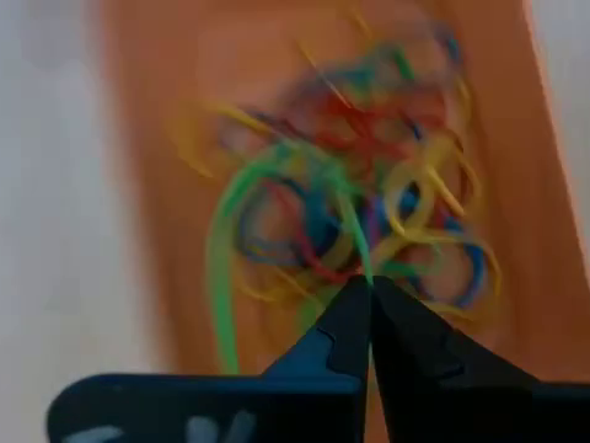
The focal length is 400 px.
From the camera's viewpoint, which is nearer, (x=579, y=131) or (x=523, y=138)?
(x=523, y=138)

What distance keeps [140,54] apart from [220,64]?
0.037m

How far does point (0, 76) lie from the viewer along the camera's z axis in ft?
0.593

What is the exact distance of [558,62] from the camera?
0.622 feet

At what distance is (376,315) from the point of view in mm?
85

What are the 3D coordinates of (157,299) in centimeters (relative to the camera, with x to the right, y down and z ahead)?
(-5.9, 3.4, 17.5)

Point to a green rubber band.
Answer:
[245,185]

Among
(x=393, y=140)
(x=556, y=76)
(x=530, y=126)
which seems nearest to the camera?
(x=530, y=126)

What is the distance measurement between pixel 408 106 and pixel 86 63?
0.144 metres

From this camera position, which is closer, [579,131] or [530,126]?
[530,126]

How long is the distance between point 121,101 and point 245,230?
0.080 metres

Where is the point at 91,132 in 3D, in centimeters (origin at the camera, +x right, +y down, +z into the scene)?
(-8.9, -3.9, 18.0)

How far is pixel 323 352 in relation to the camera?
2.50 inches

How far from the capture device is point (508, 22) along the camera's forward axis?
14.4 cm

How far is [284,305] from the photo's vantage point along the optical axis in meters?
0.174

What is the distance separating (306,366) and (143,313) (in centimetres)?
13.4

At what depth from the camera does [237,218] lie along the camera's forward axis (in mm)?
177

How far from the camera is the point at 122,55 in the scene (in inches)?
7.20
